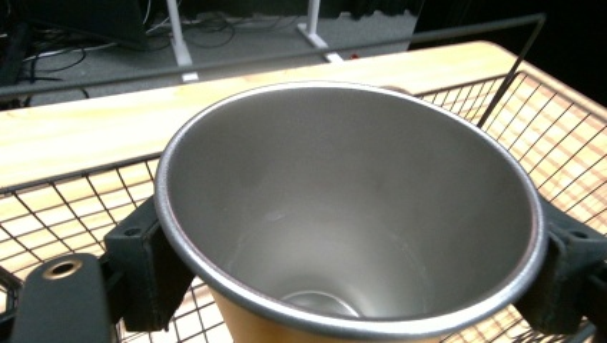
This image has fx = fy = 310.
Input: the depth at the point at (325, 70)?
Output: 1.2 ft.
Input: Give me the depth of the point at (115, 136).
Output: 0.8 ft.
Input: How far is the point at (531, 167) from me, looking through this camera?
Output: 0.9 ft.
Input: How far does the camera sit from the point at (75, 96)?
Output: 4.2 ft.
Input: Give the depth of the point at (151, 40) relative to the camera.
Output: 5.4 ft.
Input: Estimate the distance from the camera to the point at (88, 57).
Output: 4.8 ft.
